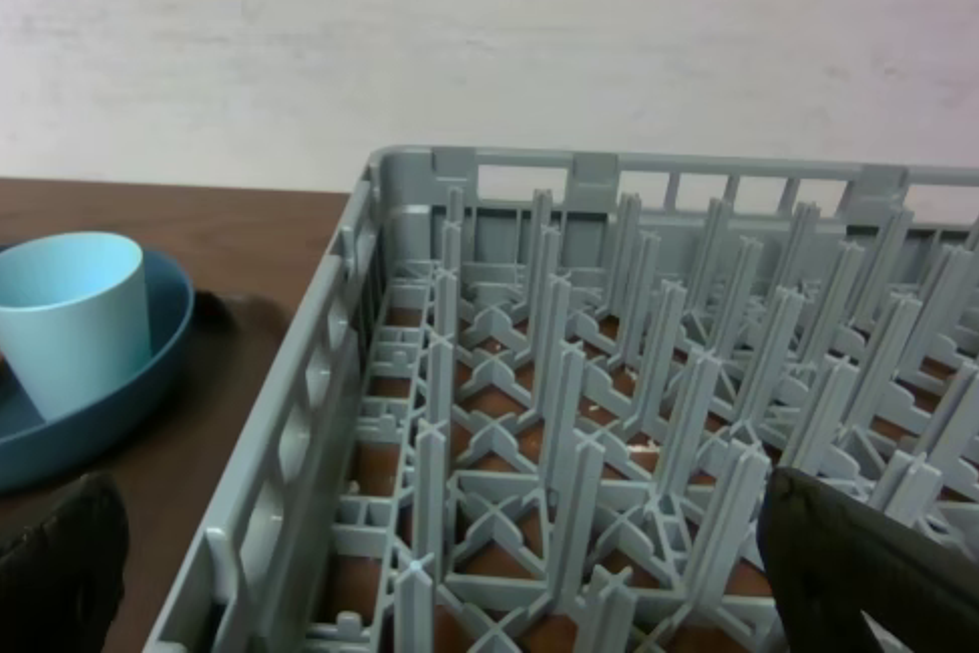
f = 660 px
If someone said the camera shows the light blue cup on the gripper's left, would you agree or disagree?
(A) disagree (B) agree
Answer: (B)
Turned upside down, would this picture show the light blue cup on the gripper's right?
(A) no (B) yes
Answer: (B)
